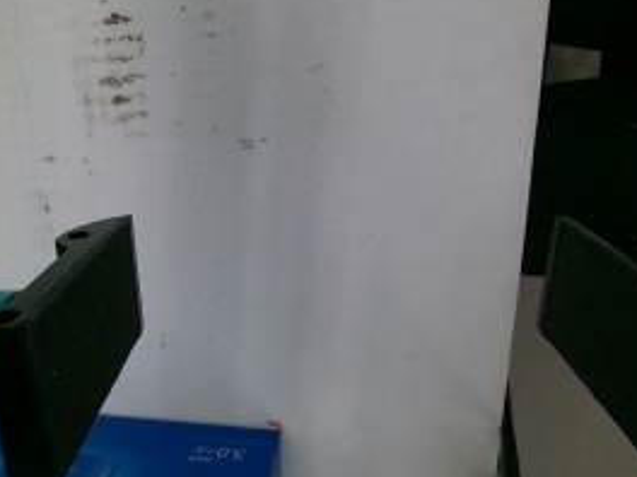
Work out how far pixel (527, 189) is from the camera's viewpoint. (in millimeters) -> From the lens, pixel (527, 189) is about 306 millimeters away.
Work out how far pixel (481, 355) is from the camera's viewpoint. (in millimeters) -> From the lens, pixel (481, 355) is about 333 millimeters away.
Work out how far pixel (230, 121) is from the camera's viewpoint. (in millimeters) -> From the lens, pixel (230, 121) is about 306 millimeters away.
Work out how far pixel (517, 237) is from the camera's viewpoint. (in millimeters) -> From the lens, pixel (517, 237) is about 313 millimeters away.
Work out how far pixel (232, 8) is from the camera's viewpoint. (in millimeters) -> From the lens, pixel (232, 8) is about 291 millimeters away.
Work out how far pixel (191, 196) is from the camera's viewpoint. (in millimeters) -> From the lens, pixel (191, 196) is about 318 millimeters away.
